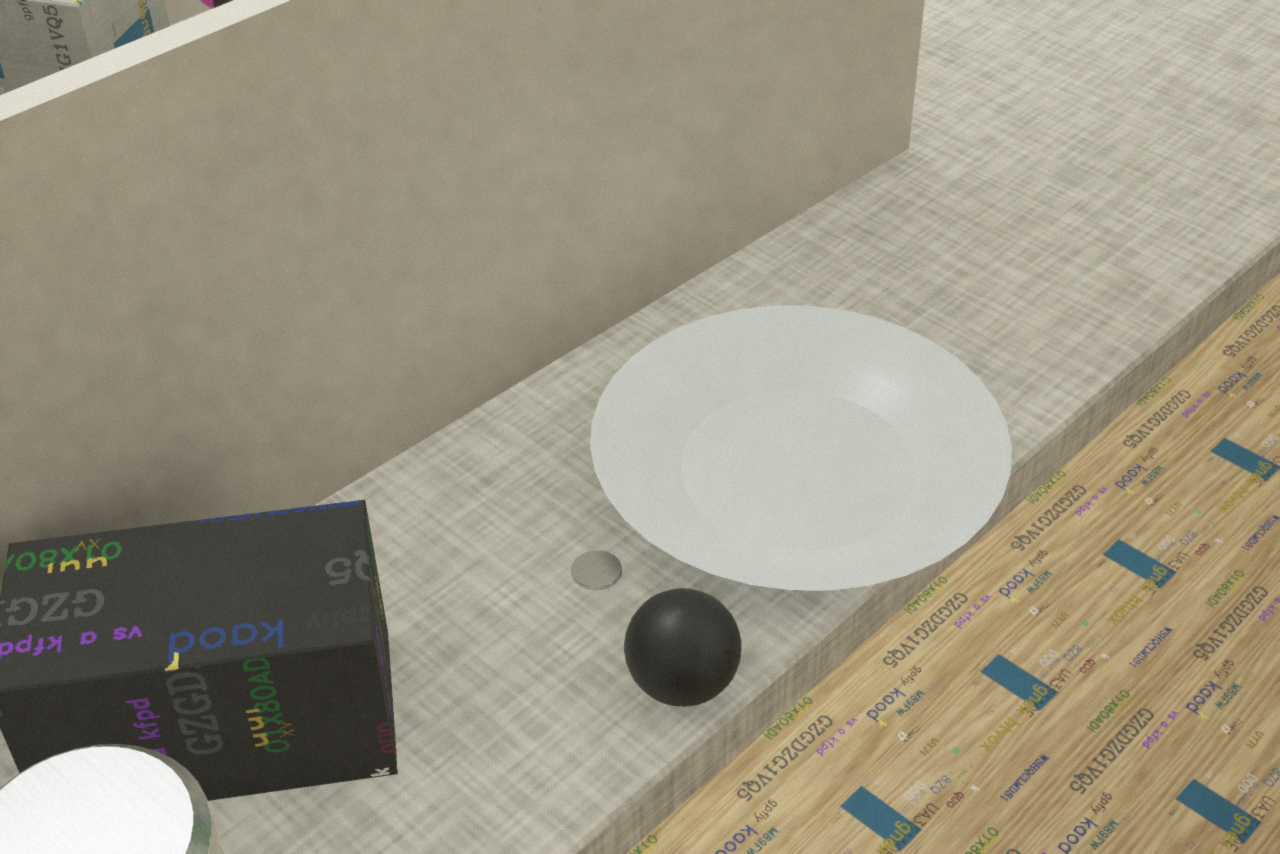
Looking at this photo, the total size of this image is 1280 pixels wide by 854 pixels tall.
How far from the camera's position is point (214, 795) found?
59.5 centimetres

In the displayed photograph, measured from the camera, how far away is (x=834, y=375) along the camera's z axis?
0.750m

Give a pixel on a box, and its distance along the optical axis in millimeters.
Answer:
[205, 648], 554 millimeters

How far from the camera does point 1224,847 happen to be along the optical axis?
153.9cm

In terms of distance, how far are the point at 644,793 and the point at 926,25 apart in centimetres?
56.1

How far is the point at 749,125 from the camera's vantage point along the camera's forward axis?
788 millimetres

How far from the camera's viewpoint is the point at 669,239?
78.8cm

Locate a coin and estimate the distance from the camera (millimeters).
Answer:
(596, 570), 673 millimeters

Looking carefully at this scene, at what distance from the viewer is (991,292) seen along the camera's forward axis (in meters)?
0.805

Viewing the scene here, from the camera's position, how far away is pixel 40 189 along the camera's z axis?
1.772 ft

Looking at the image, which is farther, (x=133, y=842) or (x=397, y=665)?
(x=397, y=665)

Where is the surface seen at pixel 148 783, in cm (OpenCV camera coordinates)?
(-13.2, 9.5, 45.5)

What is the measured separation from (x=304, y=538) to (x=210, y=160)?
0.439ft

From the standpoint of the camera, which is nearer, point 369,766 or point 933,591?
point 369,766

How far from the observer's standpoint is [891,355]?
747mm

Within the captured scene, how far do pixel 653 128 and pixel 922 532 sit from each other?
8.38 inches

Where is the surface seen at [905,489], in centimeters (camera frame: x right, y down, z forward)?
(11.0, 2.6, 70.2)

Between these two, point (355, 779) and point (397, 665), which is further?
point (397, 665)

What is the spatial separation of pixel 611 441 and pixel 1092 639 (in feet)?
3.745
